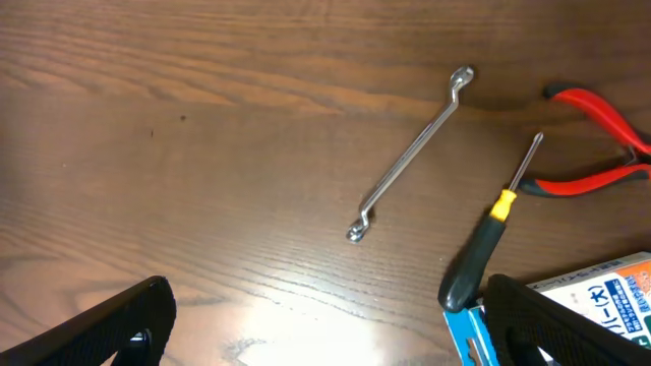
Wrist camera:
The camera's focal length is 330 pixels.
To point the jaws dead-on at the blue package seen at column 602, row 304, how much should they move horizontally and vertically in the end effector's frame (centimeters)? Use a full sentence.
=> Pointing the fingers straight at the blue package seen at column 602, row 304 calls for a shift of 18.0 centimeters right and 8.8 centimeters down.
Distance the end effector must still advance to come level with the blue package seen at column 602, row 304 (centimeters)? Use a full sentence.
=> The forward distance from the fingertips along the gripper's pointing direction to the blue package seen at column 602, row 304 is 8.8 centimeters.
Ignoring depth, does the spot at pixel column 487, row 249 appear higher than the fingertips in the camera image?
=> Yes.
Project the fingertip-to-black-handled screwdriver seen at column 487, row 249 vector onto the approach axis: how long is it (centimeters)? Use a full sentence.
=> The forward offset of the black-handled screwdriver seen at column 487, row 249 from the gripper's fingertips along the tool axis is 12.7 centimeters.
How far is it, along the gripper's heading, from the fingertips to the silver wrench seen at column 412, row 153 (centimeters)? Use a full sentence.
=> The approach depth from the fingertips to the silver wrench seen at column 412, row 153 is about 18.3 centimeters.
